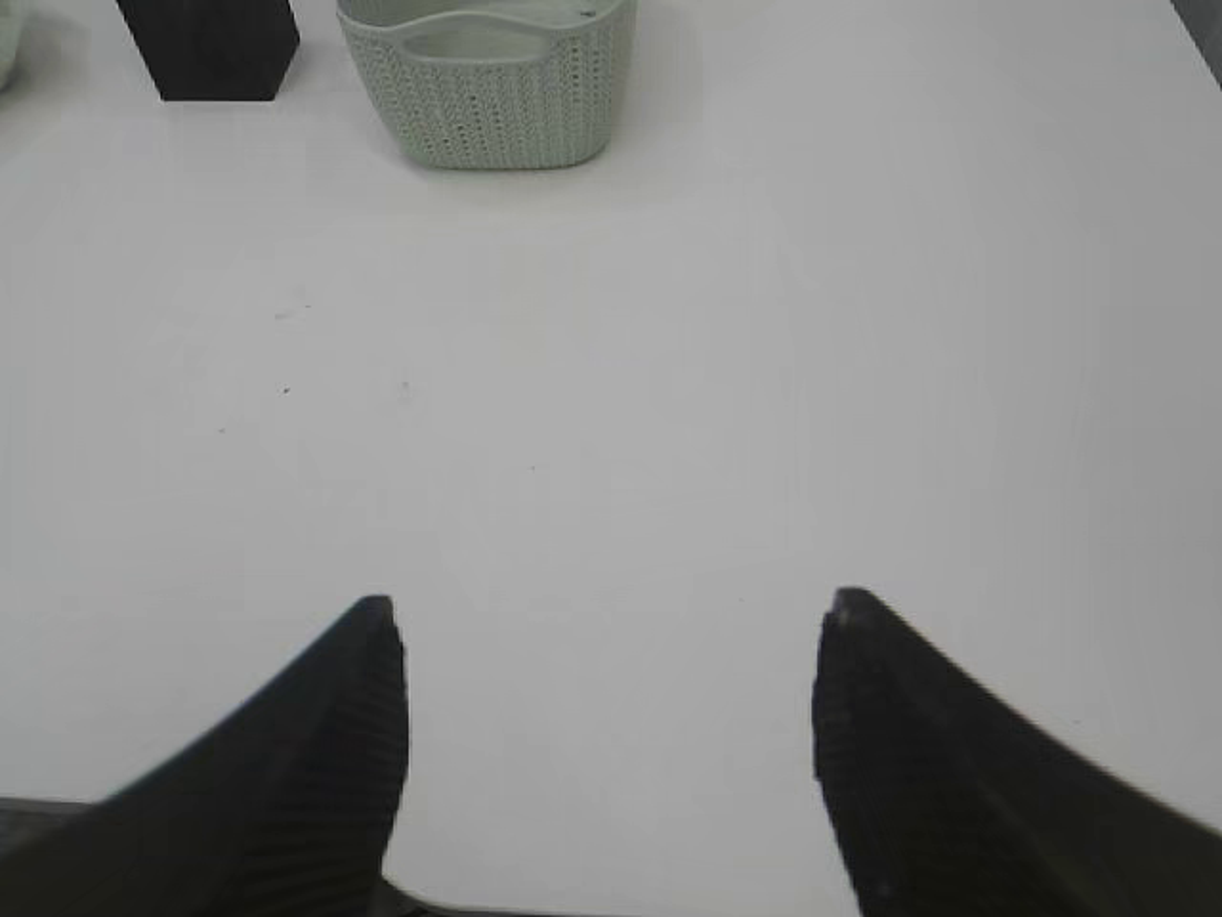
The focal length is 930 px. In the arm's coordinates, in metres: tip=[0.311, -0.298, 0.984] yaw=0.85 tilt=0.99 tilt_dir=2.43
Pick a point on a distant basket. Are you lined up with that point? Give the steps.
Distant basket: at (489, 79)
Spot straight below the gripper: (613, 865)
Offset right in the image: about -0.053 m
Offset up in the image: about 0.356 m
Image right, in the arm's axes = (cos(yaw), sin(yaw)) = (cos(0.85), sin(0.85)) = (0.660, 0.751)
Image up, in the arm's axes = (-sin(yaw), cos(yaw)) = (-0.751, 0.660)
Move = offset right * image right + offset up * image up = -0.053 * (0.660, 0.751) + 0.356 * (-0.751, 0.660) = (-0.302, 0.195) m
New position = tip + move = (0.311, -0.298) + (-0.302, 0.195) = (0.009, -0.103) m
Distance to move = sqrt((-0.302)^2 + 0.195^2) = 0.359 m
Lined up (within 0.02 m)? 0.359 >= 0.02, so no
